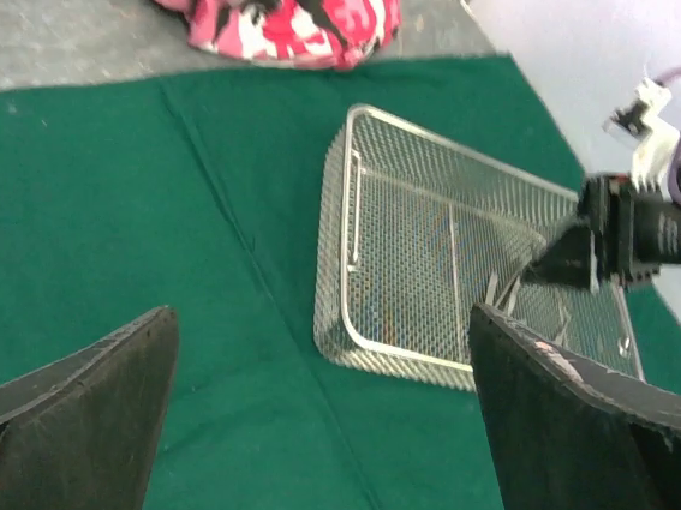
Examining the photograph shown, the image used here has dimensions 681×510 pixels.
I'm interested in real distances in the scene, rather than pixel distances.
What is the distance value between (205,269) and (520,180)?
367 mm

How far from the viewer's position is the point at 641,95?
1.431 feet

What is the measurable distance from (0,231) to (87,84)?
16.0cm

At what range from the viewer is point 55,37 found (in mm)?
460

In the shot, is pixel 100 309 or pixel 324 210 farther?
pixel 324 210

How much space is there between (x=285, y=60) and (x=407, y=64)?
191 mm

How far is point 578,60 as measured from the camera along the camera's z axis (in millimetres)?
776

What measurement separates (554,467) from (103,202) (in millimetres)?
403

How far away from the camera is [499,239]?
62.3 cm

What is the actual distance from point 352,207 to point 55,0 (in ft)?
1.126

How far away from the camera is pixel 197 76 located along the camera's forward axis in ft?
1.679

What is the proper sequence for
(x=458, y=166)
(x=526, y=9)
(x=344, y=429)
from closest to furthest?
(x=344, y=429) → (x=458, y=166) → (x=526, y=9)

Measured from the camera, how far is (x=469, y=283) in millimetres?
568

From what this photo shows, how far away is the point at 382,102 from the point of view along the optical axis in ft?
2.064

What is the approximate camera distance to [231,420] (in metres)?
0.389

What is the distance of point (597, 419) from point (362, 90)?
1.916 ft

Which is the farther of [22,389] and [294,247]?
[294,247]

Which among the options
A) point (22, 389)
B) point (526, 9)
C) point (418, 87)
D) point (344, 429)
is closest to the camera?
point (22, 389)

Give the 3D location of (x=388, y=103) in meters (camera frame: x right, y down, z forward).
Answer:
(0.058, -0.185, 0.634)

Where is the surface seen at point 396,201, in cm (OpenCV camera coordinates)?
(6.1, -5.9, 57.0)

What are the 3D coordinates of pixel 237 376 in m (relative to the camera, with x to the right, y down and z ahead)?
(-0.081, 0.095, 0.406)

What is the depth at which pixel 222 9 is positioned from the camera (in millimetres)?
499

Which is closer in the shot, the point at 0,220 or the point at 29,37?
the point at 0,220
